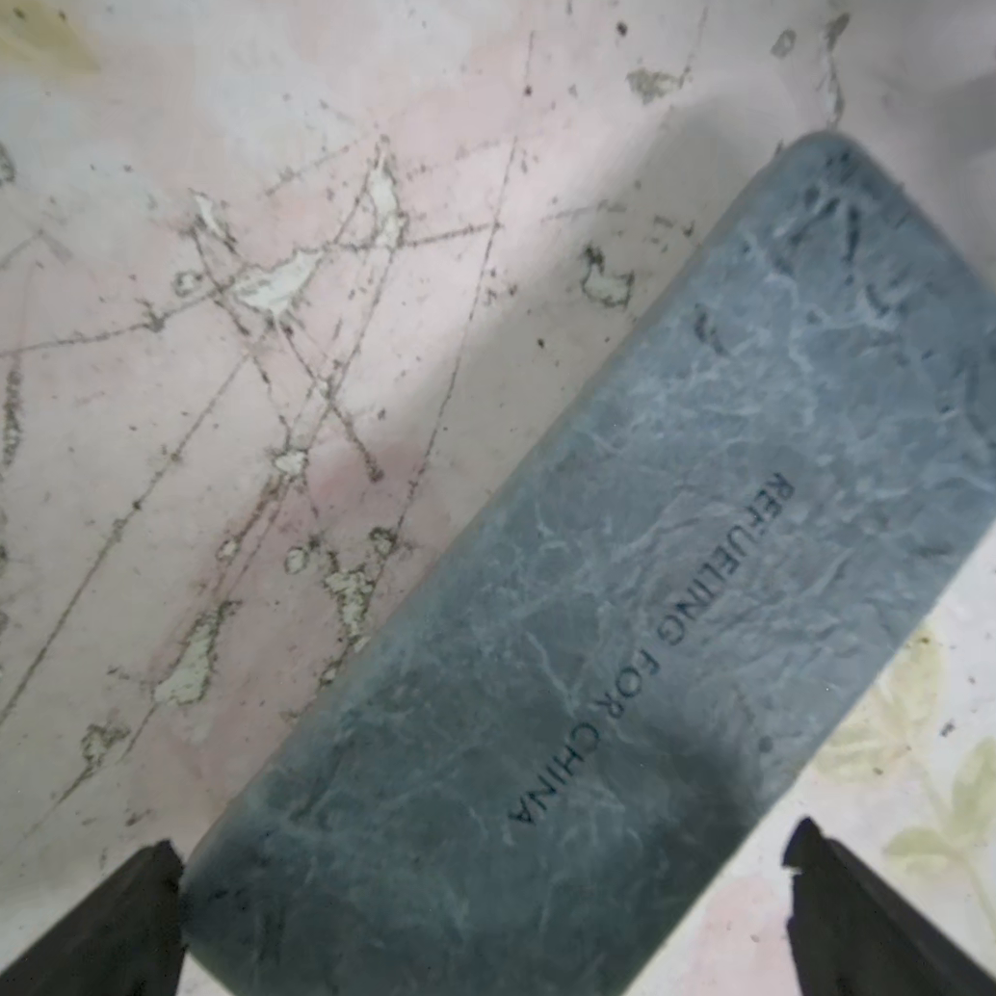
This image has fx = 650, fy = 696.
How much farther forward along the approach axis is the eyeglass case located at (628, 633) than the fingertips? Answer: The approach-axis offset between the TCP and the eyeglass case located at (628, 633) is 20 mm.
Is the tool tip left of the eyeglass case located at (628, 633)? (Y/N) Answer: Y
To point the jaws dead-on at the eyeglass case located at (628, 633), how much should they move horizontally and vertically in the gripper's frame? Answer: The in-plane displacement from the gripper axis to the eyeglass case located at (628, 633) amounts to 21 mm to the right and 28 mm up.
